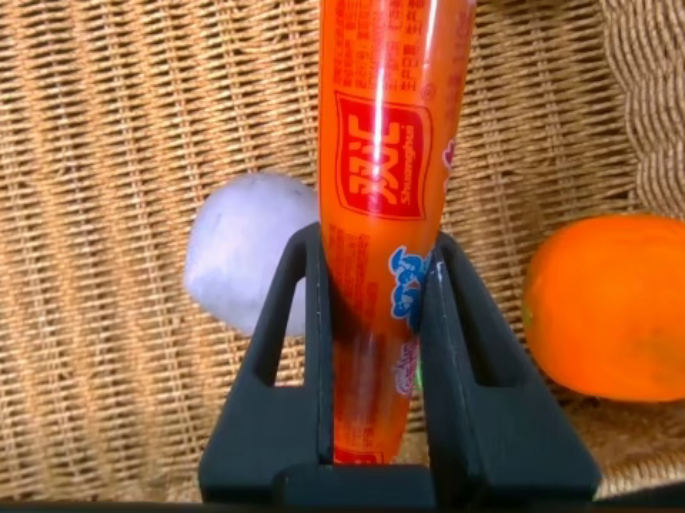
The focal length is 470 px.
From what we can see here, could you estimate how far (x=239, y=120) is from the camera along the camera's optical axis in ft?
0.729

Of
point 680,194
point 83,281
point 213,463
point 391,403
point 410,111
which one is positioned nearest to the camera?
point 213,463

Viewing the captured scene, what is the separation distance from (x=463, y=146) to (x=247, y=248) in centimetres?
11.7

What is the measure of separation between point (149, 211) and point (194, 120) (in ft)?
0.161

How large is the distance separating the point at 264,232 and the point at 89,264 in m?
0.107

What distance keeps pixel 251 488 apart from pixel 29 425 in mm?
215

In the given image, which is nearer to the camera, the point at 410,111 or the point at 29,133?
the point at 410,111

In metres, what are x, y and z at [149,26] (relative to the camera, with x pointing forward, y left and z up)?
(0.223, 0.094, 0.112)

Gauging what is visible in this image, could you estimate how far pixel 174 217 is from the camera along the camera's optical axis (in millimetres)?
221

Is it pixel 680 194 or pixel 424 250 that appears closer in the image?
pixel 424 250

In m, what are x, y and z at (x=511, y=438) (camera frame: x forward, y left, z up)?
(0.068, -0.025, -0.027)

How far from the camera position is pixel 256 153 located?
22.2cm

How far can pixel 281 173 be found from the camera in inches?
8.75

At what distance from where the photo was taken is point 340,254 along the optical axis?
4.02 inches

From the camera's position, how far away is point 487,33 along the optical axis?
22.4 centimetres

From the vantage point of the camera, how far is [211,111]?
0.730ft

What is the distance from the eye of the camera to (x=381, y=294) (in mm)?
102

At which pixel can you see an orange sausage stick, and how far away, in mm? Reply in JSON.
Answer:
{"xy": [387, 171], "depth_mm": 92}
